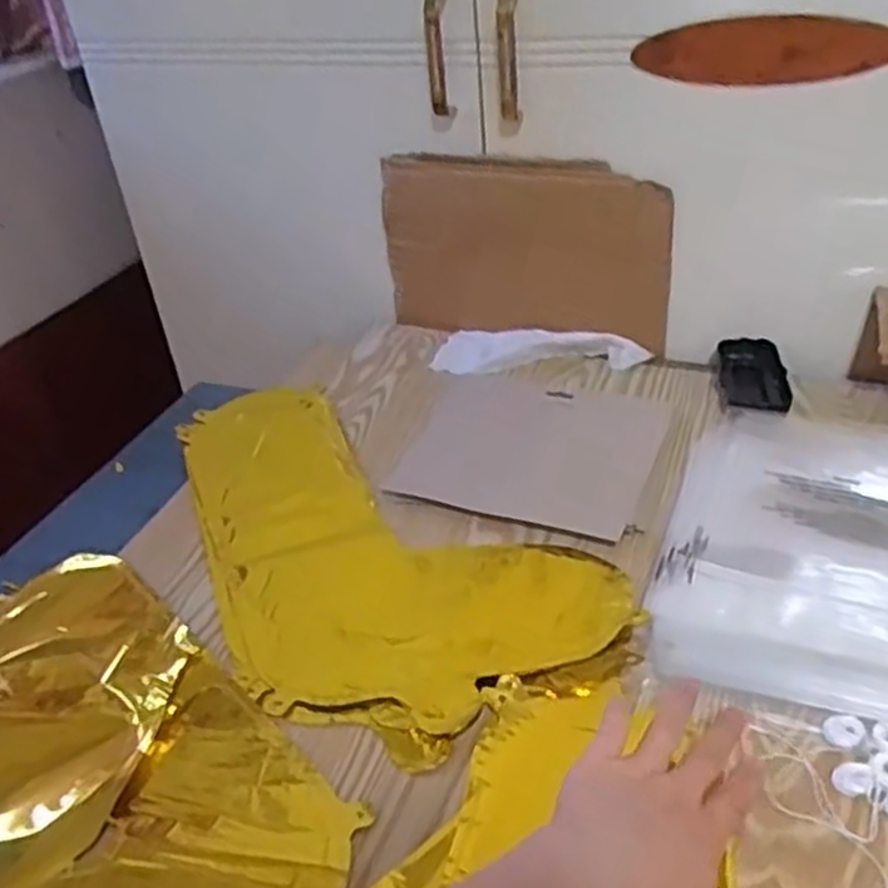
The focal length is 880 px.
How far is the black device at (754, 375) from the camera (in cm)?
76.2
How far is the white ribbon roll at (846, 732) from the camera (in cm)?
48.2
